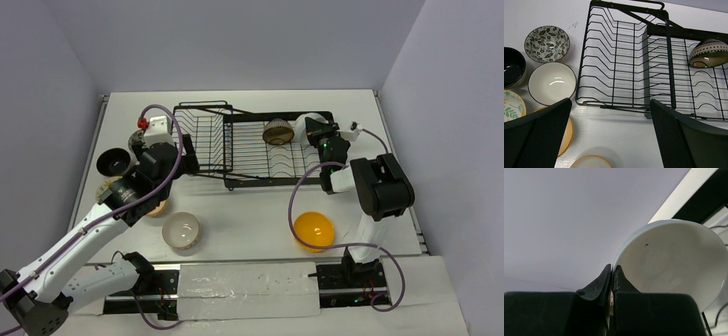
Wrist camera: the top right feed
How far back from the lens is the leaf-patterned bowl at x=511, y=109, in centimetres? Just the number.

35.1

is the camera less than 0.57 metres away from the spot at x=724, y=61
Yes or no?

Yes

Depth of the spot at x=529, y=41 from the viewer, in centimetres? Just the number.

37.4

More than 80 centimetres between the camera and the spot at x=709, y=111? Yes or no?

No

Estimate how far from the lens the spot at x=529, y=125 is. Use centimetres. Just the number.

7.9

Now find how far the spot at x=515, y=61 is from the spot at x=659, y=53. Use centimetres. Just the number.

44.0

